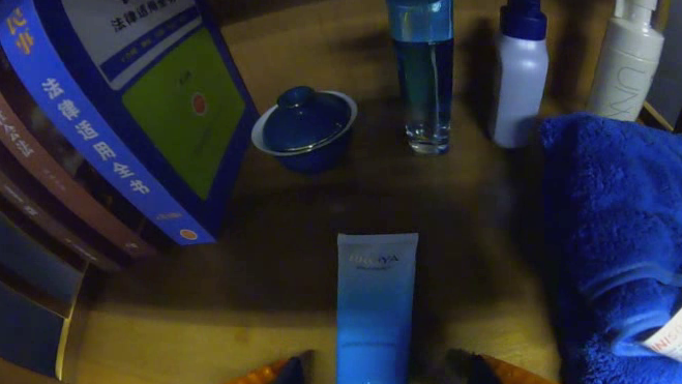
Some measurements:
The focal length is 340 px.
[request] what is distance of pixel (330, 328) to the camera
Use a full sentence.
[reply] The image puts pixel (330, 328) at a depth of 16.6 cm.
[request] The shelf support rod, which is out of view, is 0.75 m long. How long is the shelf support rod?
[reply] 0.75 m
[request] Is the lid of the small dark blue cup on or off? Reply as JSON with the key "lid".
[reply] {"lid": "on"}
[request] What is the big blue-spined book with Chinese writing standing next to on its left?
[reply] It is standing next to other books with reddish-brown spines.
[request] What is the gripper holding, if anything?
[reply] Nothing, it looks empty.
